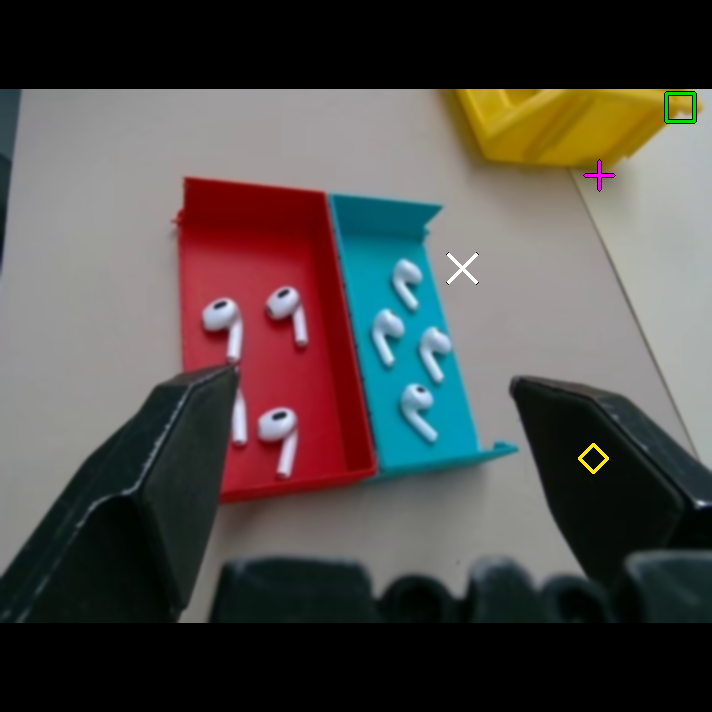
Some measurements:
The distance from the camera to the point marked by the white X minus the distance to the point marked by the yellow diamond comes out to 210 millimetres.
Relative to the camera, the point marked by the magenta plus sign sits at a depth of 390 millimetres.
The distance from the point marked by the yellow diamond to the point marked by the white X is 224 millimetres.
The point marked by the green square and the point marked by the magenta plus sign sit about 68 millimetres from each other.
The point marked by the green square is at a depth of 336 millimetres.
